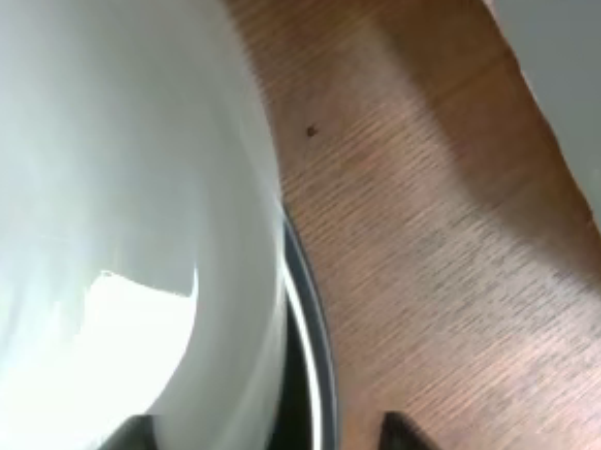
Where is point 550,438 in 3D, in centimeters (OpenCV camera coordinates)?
(9.4, 8.1, 25.9)

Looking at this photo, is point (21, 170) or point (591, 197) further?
point (591, 197)

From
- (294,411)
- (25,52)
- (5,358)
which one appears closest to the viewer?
(25,52)

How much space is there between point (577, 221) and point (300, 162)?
102 mm

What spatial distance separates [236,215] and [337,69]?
4.7 cm

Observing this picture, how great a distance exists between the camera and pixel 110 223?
0.164m

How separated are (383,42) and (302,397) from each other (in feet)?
0.326

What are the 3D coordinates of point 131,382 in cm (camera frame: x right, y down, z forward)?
(-4.6, 4.3, 18.1)

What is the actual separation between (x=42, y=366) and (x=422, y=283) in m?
0.114

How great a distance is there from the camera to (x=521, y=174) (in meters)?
0.211

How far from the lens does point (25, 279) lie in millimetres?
161

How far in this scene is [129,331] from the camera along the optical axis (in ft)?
0.575

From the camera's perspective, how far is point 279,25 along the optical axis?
0.168 metres

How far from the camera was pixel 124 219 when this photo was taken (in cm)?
16.5

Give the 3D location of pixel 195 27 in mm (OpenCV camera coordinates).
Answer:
(-25, -47, 158)

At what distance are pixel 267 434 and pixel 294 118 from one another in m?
0.092

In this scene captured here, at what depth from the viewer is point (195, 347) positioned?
18.2 cm

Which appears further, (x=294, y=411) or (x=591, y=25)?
(x=294, y=411)

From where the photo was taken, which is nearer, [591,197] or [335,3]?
[335,3]

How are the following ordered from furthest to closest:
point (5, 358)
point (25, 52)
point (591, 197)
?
point (591, 197)
point (5, 358)
point (25, 52)

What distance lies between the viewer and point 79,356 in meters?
0.173

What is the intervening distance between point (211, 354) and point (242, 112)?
2.61 inches

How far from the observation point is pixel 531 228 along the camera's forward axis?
8.63 inches
